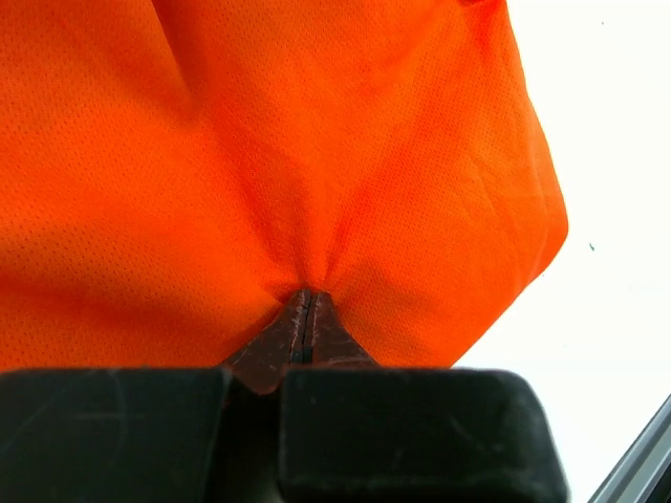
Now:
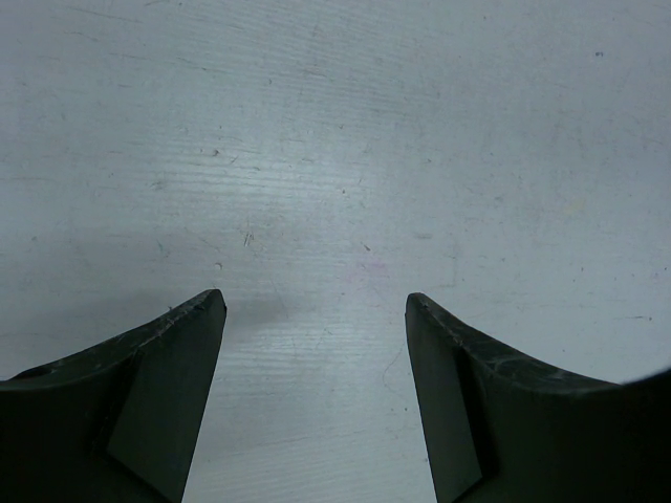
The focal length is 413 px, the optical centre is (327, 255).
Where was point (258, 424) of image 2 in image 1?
out of view
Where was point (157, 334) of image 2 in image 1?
on the gripper
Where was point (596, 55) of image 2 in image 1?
out of view
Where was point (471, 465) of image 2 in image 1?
on the gripper
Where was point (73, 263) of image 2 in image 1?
out of view
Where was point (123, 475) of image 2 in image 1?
on the gripper
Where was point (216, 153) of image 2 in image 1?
out of view
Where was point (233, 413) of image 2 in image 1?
out of view
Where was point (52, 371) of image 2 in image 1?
on the gripper
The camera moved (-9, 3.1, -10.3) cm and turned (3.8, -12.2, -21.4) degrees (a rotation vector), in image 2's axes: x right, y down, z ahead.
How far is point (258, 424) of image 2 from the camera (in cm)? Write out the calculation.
In image 1: out of view, so can't triangulate
Depth ≈ 21.8 cm
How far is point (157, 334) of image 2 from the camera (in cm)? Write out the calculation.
In image 1: it moves with the camera, so can't triangulate
Depth ≈ 10.0 cm
